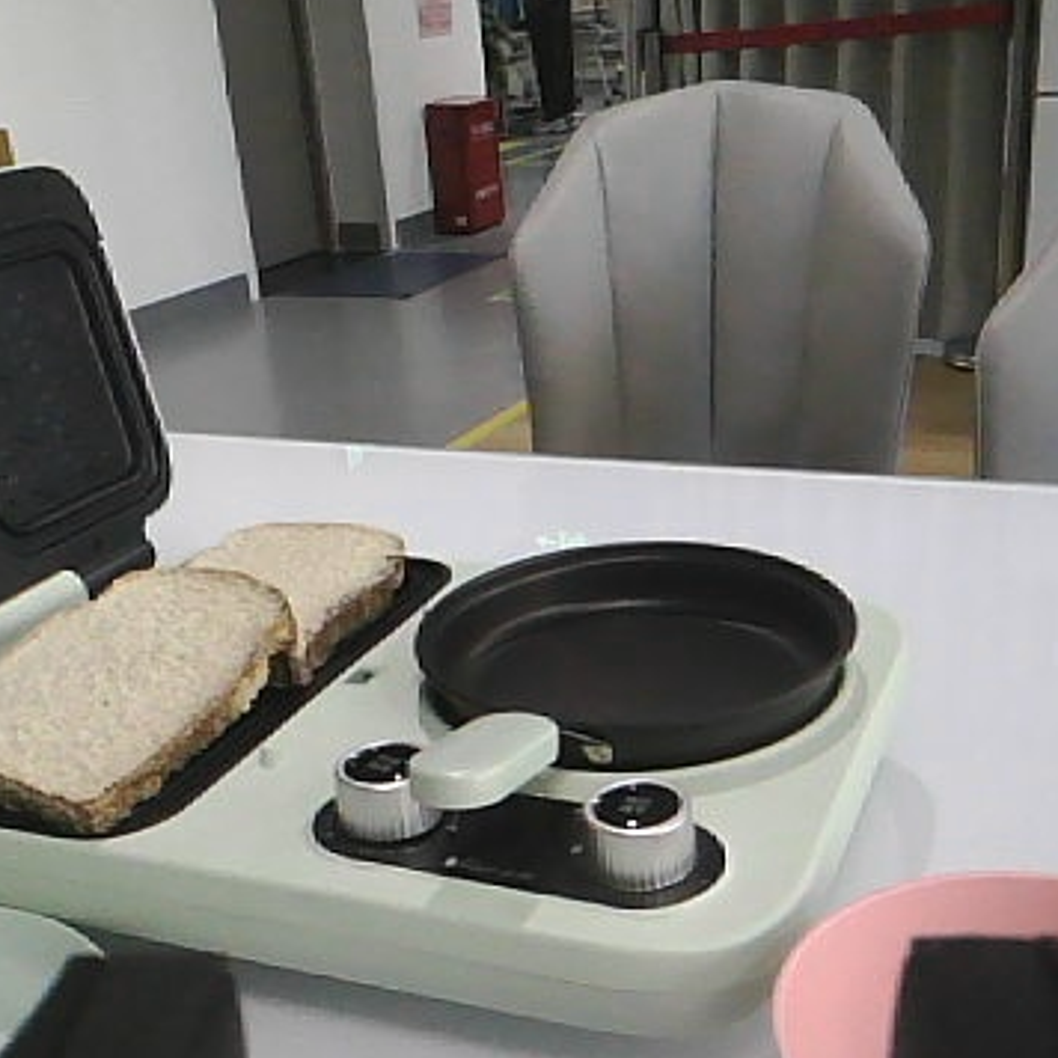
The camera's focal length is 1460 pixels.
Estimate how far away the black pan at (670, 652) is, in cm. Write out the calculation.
Actual size ~ 15.6 cm
Edges: (417, 655), (845, 655)
Apparent size = 845 - 417 = 428 px
Distance from the camera = focal length * actual size / apparent size = 1460 * 15.6 / 428 = 53.2 cm
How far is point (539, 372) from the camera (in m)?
1.787
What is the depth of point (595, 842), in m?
0.424
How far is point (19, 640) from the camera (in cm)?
61.8
